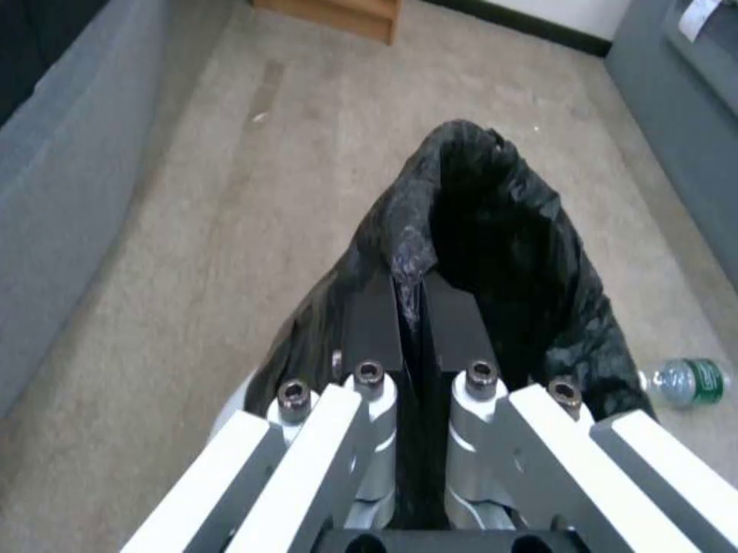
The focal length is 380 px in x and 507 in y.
### Say the depth of the point at 364,245. I need it in cm. No need to be exact.
14

### camera distance: the point at 477,152 less than the point at 147,372?
Yes

### Tell me if the point at 516,113 is beyond 40 cm from the camera.
Yes

### Compare the point at 526,206 with the point at 545,41: which one is closer to the camera?
point at 526,206

